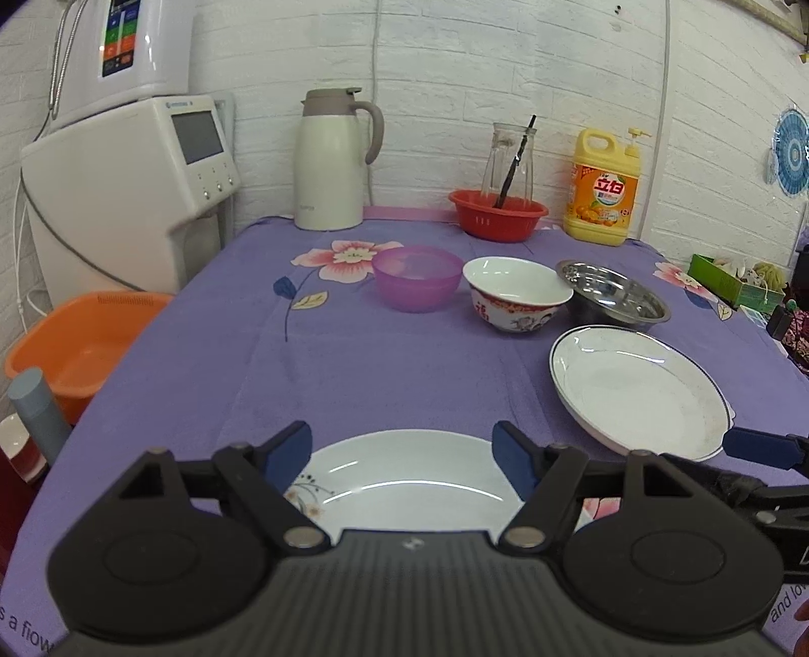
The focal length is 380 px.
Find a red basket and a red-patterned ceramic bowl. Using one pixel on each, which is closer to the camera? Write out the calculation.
Red basket: pixel (512, 222), depth: about 60.1 cm
Red-patterned ceramic bowl: pixel (543, 293), depth: about 39.1 cm
Depths: 39.1 < 60.1
Answer: red-patterned ceramic bowl
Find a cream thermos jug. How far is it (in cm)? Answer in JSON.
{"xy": [329, 167], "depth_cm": 58.2}
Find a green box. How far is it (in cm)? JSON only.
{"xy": [726, 286], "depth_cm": 73.2}
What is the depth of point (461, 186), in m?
0.747
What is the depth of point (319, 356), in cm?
32.0
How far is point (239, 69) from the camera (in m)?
0.562
